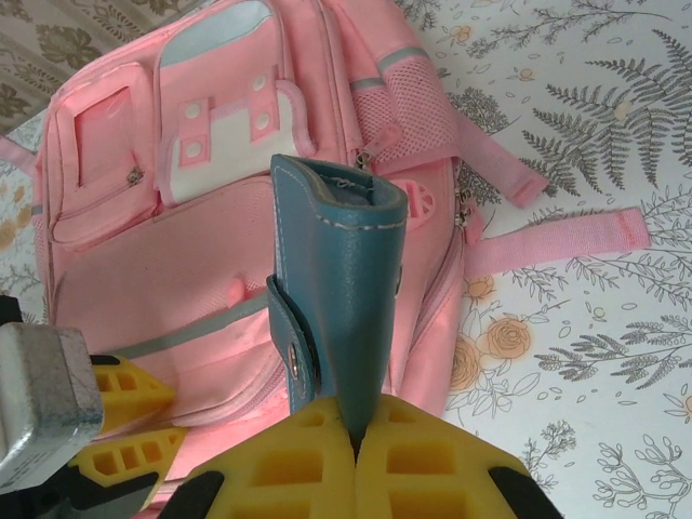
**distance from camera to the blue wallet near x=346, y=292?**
Around 74 mm

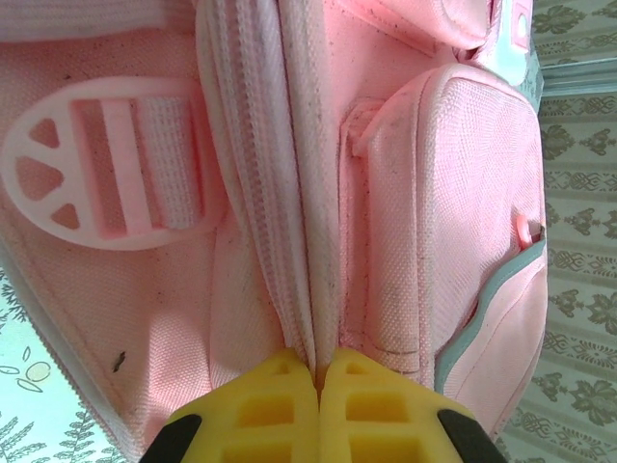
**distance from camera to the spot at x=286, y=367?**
Around 82 mm

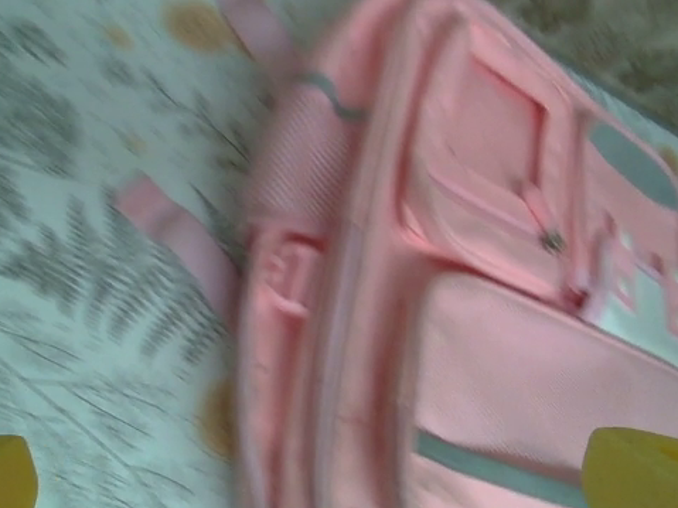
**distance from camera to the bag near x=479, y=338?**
Around 261 mm

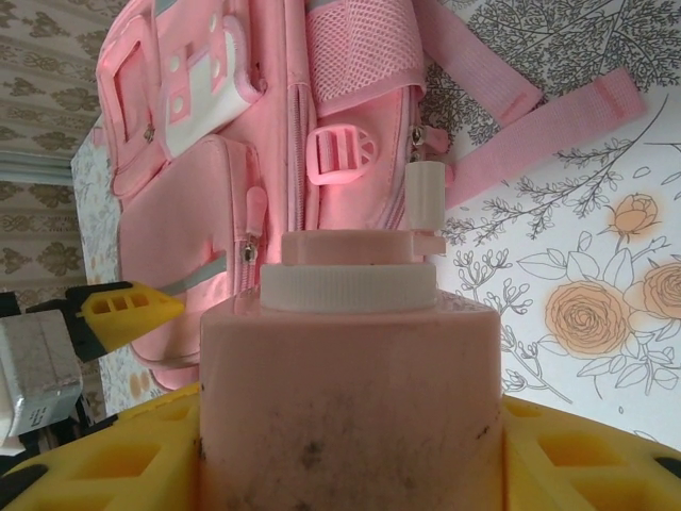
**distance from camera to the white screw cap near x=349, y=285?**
Around 72 mm

